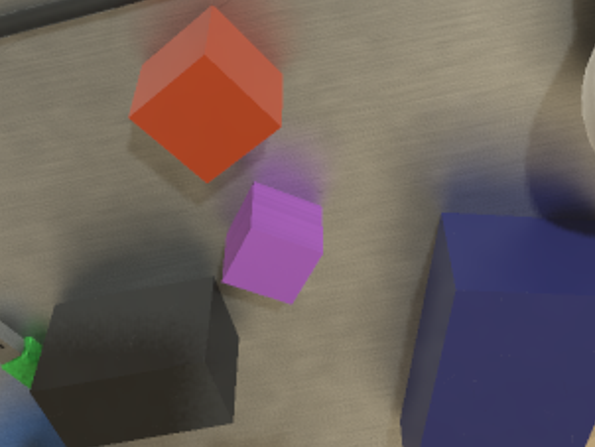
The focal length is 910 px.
Prompt: Which is nearer in depth, the surface at (x=261, y=156) or the surface at (x=343, y=406)?
Response: the surface at (x=261, y=156)

Prompt: Which is nearer in depth, the cube @ (x=272, y=243) or the surface at (x=8, y=434)?
Response: the cube @ (x=272, y=243)

Prompt: Which is nearer in depth, the surface at (x=40, y=266) or the block @ (x=207, y=95)?
Response: the block @ (x=207, y=95)

Prompt: How far into the scene is the surface at (x=288, y=150), counting from the camera, in mm? A rough figure will do. Say it as you would aloud.
Response: two hundred fifty-three millimetres

Prompt: Give me the direct distance from the block @ (x=207, y=95) to the surface at (x=8, y=434). (in mm) A rough figure will do. Say it as you would aloud.
Response: one hundred seventy-two millimetres

Prompt: How far is the surface at (x=22, y=97) from where the picture was taken, in mm? A rough figure will do. Say it as you would aloud.
Response: two hundred forty-four millimetres

Prompt: Looking at this photo, what's the depth of the surface at (x=379, y=121), in mm? A rough figure will do. Say it as you would aloud.
Response: two hundred forty-seven millimetres

